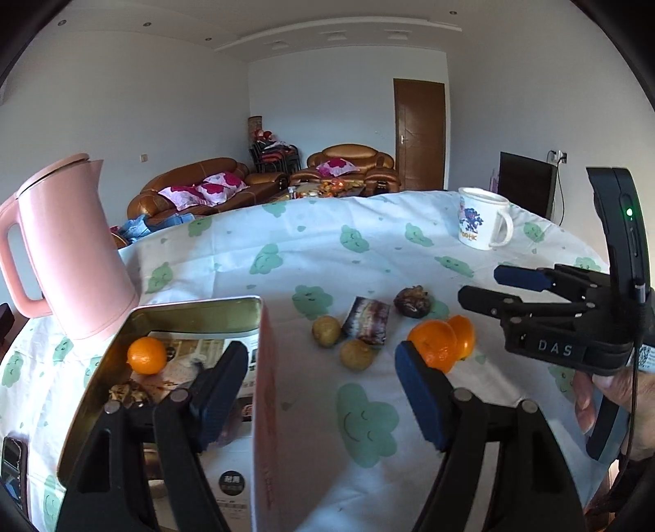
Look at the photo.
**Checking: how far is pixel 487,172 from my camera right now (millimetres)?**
2312 millimetres

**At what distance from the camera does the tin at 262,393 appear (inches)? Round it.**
6 inches

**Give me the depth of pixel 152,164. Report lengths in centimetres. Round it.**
215 centimetres

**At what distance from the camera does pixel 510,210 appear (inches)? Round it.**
17 inches

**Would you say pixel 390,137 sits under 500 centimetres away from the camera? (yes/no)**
yes

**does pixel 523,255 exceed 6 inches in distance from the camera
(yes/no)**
yes

